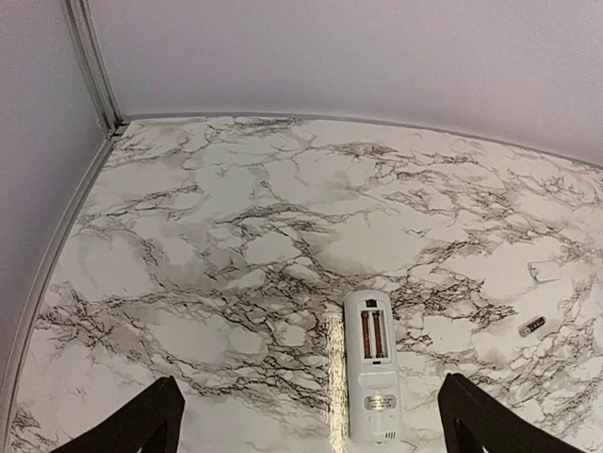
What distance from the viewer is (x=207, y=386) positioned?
0.250 m

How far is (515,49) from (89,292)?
678mm

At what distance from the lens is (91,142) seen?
45.7 cm

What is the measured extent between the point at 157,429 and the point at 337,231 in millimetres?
297

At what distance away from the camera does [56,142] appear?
1.190ft

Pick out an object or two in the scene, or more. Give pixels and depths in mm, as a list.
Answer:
- small white battery cover [544,271]: 337 mm

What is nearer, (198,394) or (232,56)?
(198,394)

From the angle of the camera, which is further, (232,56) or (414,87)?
(414,87)

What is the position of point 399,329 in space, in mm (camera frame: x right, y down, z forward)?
(91, 94, 293)

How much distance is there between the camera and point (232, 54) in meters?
0.421

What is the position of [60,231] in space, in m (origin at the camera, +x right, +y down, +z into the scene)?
(-0.340, -0.002, 0.348)

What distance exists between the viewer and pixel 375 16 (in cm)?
36.9

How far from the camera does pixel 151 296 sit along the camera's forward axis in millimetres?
295

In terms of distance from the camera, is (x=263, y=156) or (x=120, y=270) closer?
(x=120, y=270)

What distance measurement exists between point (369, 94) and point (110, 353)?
0.500 m

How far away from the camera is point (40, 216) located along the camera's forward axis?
340 millimetres

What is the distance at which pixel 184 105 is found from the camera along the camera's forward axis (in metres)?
0.491

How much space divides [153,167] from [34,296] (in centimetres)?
23.7
